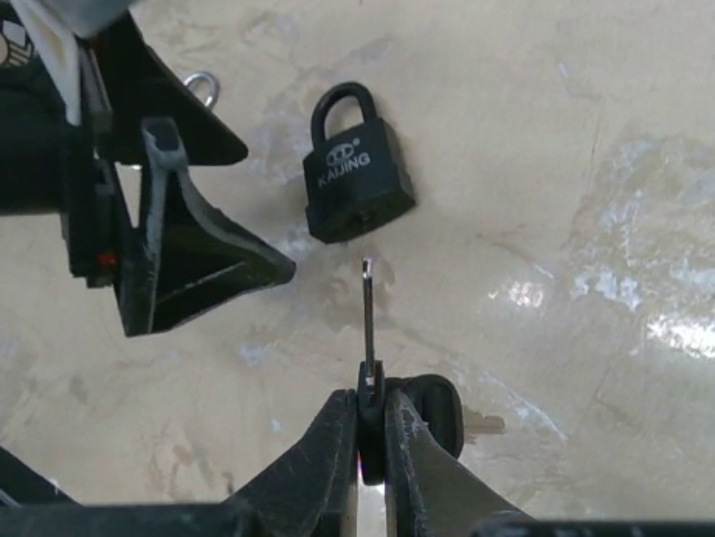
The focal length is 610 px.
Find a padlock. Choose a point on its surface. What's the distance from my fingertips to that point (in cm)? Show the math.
Where the fingertips would meet: pixel (372, 404), depth ~ 14.9 cm
Padlock: pixel (357, 182), depth ~ 30.7 cm
Ahead = object depth - fingertip depth = 30.7 - 14.9 = 15.8 cm
Right of the fingertips ~ -0.9 cm
Down from the fingertips ~ -9.2 cm
Total distance = sqrt(ahead**2 + right**2 + down**2) = sqrt(15.8**2 + (-0.9)**2 + (-9.2)**2) = 18.3 cm
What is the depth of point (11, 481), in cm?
46.2
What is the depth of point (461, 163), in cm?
31.2
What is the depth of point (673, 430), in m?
0.245
